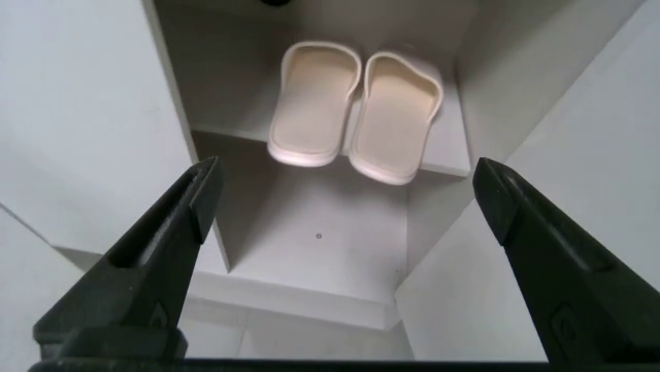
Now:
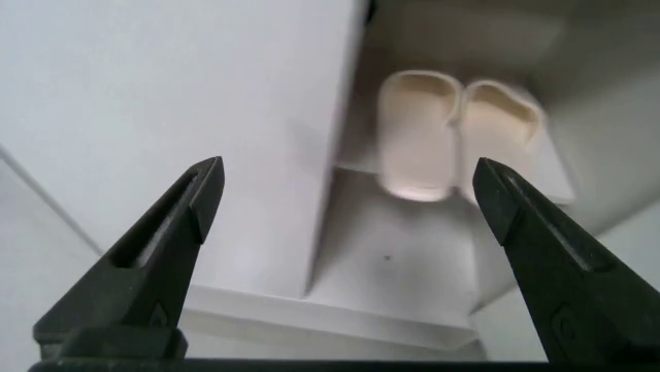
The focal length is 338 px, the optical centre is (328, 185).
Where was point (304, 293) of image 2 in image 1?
[230, 267]
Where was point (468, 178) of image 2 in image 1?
[359, 148]
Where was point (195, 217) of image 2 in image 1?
on the gripper
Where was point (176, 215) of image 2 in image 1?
on the gripper
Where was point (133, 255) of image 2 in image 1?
on the gripper
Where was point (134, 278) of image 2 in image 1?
on the gripper
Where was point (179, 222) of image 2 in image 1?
on the gripper
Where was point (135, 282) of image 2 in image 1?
on the gripper
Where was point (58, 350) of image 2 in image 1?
on the gripper
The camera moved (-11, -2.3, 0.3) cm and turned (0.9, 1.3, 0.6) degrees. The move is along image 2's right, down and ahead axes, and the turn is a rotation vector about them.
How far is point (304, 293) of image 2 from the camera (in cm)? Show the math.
Same point in image 1: (230, 267)
Lens distortion: small
Without the rotation = (230, 267) rotated by (-0.9, -1.3, -0.6) degrees = (222, 274)
Disparity in x = 222 - 304 = -82 px
Pixels from centre = 222 - 328 = -106 px
Depth = (focal length · move right - pixels from centre · move ahead) / disparity = (338 · (-11) - (-106) · 0.3) / (-82) = (-3718 - (-31.8)) / (-82) = -3686.2 / (-82) = 45.0 cm
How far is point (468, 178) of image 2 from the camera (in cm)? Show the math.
Same point in image 1: (359, 148)
Lens distortion: small
Without the rotation = (359, 148) rotated by (-0.9, -1.3, -0.6) degrees = (351, 153)
Disparity in x = 351 - 468 = -117 px
Pixels from centre = 351 - 328 = 23 px
Depth = (focal length · move right - pixels from centre · move ahead) / disparity = (338 · (-11) - 23 · 0.3) / (-117) = (-3718 - 6.9) / (-117) = -3724.9 / (-117) = 31.8 cm
